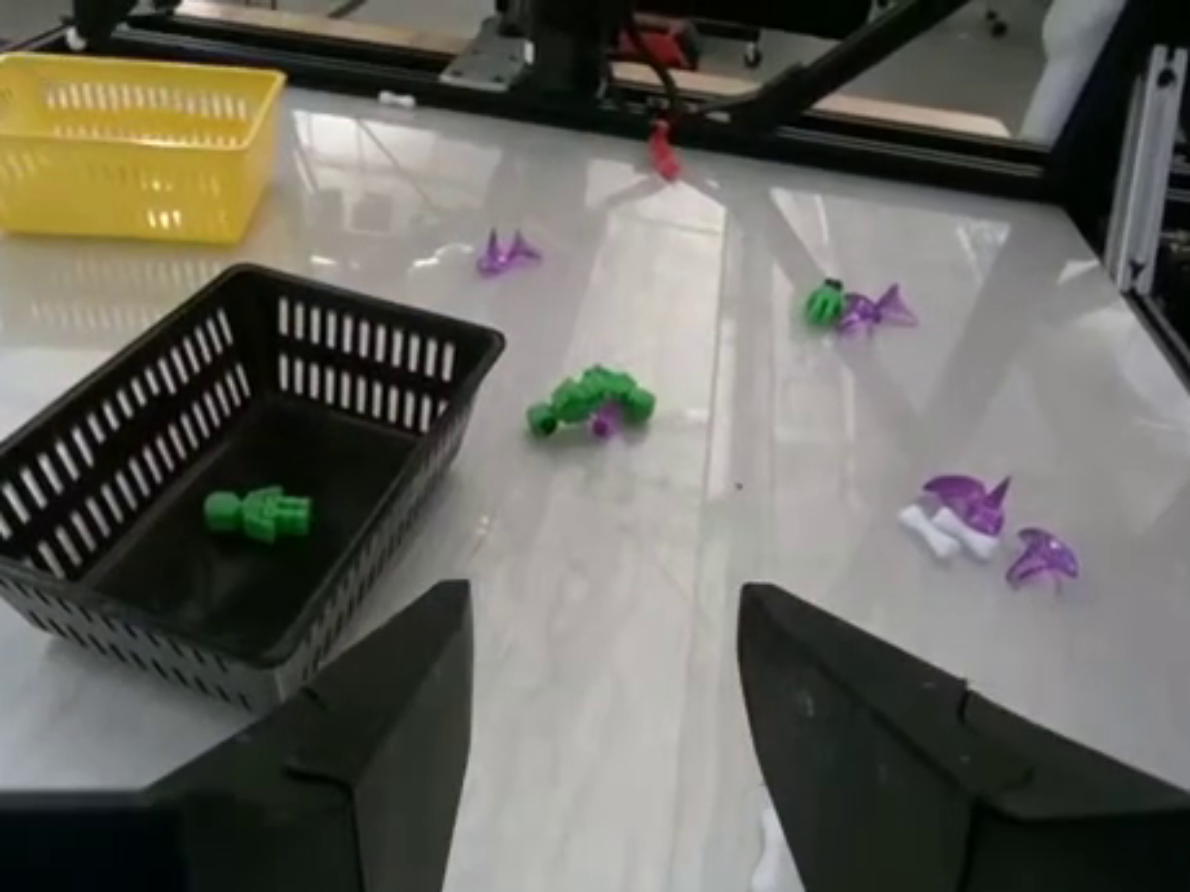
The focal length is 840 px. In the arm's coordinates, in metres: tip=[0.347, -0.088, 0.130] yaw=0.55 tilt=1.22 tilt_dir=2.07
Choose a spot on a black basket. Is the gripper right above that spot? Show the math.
Black basket: at (86, 492)
Going straight down, the gripper lands: below the image
Offset right in the image ≈ -0.138 m
Offset up in the image ≈ 0.125 m
Image right, in the arm's axes = (cos(yaw), sin(yaw)) = (cos(0.55), sin(0.55)) = (0.853, 0.523)
Image up, in the arm's axes = (-sin(yaw), cos(yaw)) = (-0.523, 0.853)
Move = offset right · image right + offset up · image up = -0.138 · (0.853, 0.523) + 0.125 · (-0.523, 0.853) = (-0.183, 0.034) m
Goal = tip + move = (0.347, -0.088) + (-0.183, 0.034) = (0.164, -0.054) m
Distance to move = √((-0.183)² + 0.034²) = 0.186 m
Lined up (within 0.02 m)? 0.186 ≥ 0.02, so no
